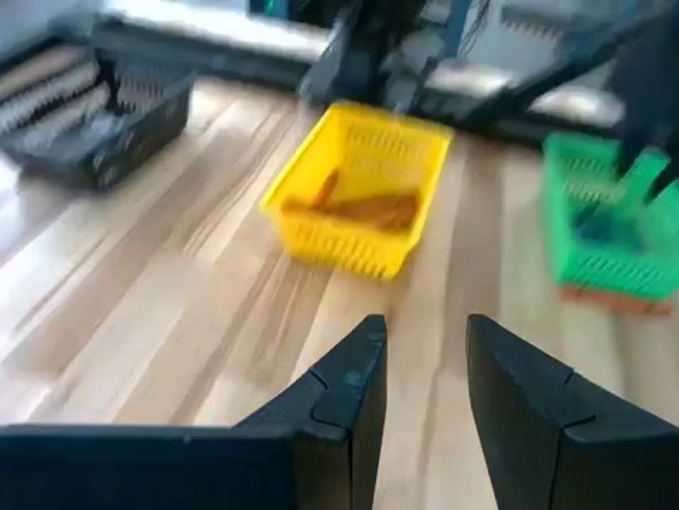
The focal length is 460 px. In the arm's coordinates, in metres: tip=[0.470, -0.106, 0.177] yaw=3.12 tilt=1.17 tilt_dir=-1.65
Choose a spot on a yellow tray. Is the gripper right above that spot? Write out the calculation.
Yellow tray: pixel (358, 183)
Going straight down, the gripper lands: below the image
Error right in the image ≈ -0.020 m
Error up in the image ≈ 0.303 m
Image right, in the arm's axes = (cos(yaw), sin(yaw)) = (cos(3.12), sin(3.12)) = (-1.000, 0.022)
Image up, in the arm's axes = (-sin(yaw), cos(yaw)) = (-0.022, -1.000)
Move = error right × image right + error up × image up = -0.020 × (-1.000, 0.022) + 0.303 × (-0.022, -1.000) = (0.013, -0.303) m
Target = tip + move = (0.470, -0.106) + (0.013, -0.303) = (0.483, -0.409) m
Length of the move = √(0.013² + (-0.303)²) = 0.303 m
Lined up (within 0.02 m)? 0.303 ≥ 0.02, so no
